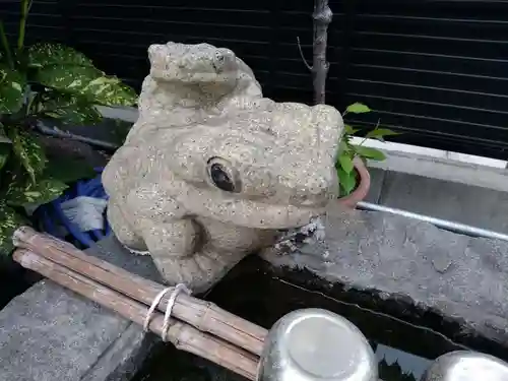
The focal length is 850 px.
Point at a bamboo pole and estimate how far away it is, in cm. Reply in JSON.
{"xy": [145, 290], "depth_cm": 110.7}
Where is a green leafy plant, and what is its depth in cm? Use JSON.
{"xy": [357, 149], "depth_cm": 151.8}
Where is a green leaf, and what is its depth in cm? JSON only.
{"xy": [86, 84], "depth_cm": 151.0}
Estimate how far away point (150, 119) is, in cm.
117.1
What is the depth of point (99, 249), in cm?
125.5
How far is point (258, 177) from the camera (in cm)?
98.3
